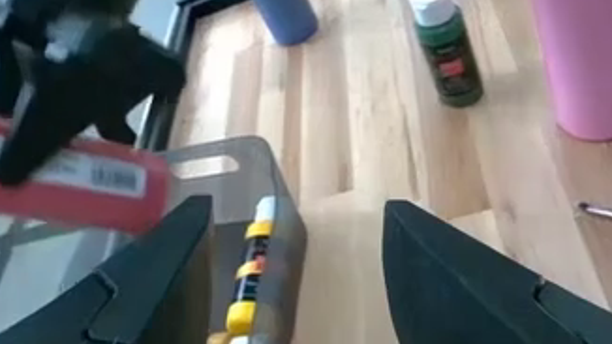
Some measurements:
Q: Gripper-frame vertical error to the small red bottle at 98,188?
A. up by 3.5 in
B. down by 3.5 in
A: B. down by 3.5 in
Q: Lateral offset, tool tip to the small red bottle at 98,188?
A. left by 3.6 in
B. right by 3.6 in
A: A. left by 3.6 in
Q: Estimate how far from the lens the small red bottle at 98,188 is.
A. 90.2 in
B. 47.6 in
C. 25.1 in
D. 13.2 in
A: D. 13.2 in
